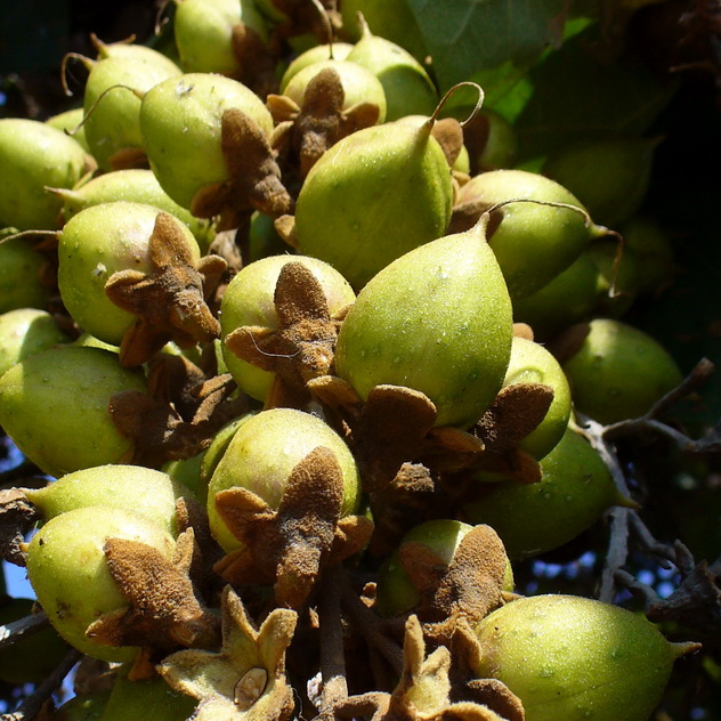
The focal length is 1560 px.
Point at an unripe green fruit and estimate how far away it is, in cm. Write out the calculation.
Pixel: (574, 674)
Edges: (480, 642), (658, 699)
Size in pixels = √((658 - 480)² + (699 - 642)²) = 187 px
True size ≈ 3.1 cm
Depth = focal length · true size / size in pixels = 1560 · 3.1 / 187 = 25.9 cm
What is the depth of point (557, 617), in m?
0.26
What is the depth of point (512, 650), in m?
0.26
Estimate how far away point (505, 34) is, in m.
0.38
